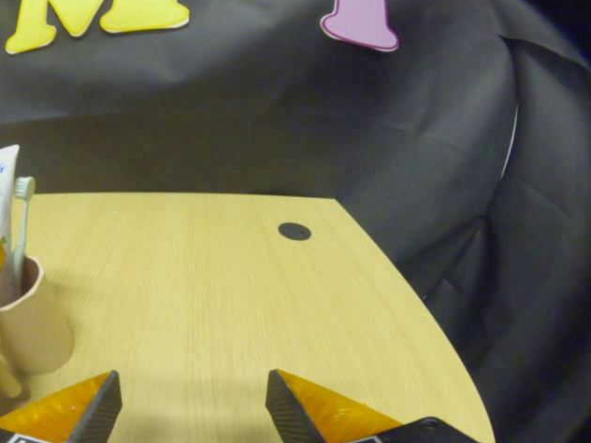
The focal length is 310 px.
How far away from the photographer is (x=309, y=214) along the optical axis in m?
0.54

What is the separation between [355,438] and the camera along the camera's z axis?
3.04 inches

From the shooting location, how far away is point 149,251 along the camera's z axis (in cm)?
35.0

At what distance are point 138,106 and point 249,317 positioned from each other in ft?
1.32

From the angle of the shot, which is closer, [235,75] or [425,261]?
[235,75]

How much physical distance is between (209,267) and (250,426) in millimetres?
221

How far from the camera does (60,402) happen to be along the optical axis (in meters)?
0.07

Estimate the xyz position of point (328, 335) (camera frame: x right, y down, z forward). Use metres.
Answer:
(0.041, 0.132, 0.291)

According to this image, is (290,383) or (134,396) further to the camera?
(134,396)

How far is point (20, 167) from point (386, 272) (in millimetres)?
674

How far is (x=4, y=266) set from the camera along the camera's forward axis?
5.46 inches

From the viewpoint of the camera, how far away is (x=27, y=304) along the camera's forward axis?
0.13m

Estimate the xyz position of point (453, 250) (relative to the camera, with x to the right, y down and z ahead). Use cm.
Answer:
(45.0, 7.5, 74.6)

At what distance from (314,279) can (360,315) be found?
0.08m

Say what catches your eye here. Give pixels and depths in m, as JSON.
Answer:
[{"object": "wooden desktop", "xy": [205, 278], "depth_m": 0.329}]

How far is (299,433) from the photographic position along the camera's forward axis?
0.09 m

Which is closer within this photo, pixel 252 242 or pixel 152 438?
pixel 152 438

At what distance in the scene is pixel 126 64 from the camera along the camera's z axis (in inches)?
14.21
